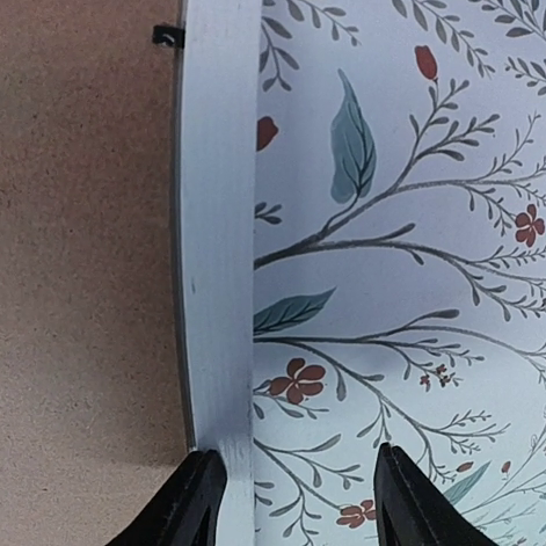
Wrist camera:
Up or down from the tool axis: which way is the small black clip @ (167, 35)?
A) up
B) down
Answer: A
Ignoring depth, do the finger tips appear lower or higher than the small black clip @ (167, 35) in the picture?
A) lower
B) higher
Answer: A
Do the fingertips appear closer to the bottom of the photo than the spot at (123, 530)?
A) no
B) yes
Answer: A
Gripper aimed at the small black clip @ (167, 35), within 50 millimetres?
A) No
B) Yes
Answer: A
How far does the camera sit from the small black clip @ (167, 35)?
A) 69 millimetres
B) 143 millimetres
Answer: A
